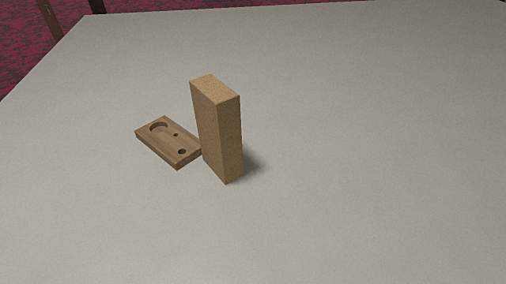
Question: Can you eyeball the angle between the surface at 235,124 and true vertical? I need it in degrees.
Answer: 0°

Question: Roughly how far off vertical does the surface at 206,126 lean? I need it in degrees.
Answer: 0°

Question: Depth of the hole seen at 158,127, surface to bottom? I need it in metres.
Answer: 0.008 m

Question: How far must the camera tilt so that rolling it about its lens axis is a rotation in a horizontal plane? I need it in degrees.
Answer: 49°

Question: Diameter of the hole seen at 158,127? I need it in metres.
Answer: 0.025 m

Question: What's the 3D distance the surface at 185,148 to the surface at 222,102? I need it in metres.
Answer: 0.125 m

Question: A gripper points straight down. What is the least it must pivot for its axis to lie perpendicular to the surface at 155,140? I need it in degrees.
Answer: 1°

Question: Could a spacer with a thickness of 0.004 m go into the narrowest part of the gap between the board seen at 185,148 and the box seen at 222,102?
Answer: yes

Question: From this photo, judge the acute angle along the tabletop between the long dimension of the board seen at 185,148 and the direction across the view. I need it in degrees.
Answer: 43°

